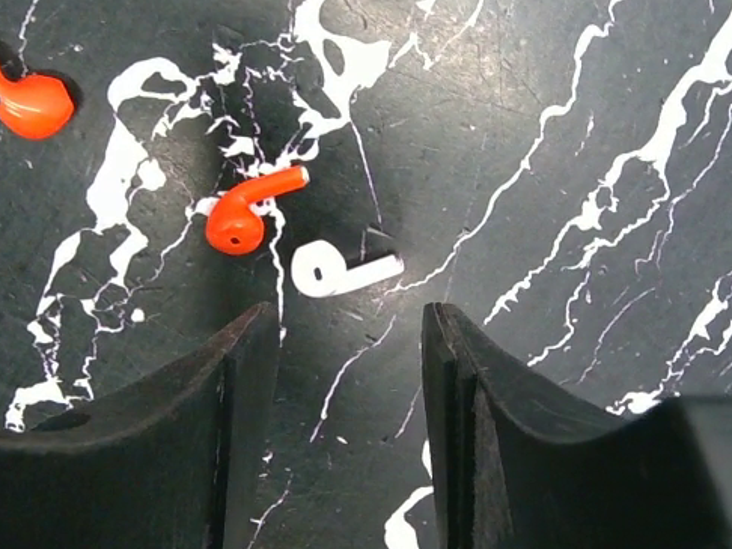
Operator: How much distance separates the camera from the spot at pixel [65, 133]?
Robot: 15.5 centimeters
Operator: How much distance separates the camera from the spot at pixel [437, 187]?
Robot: 17.5 centimeters
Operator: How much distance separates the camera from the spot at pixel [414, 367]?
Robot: 19.9 centimeters
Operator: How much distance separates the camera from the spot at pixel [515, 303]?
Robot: 19.5 centimeters
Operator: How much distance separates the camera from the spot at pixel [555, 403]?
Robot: 8.1 centimeters
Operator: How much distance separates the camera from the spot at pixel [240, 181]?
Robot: 16.6 centimeters
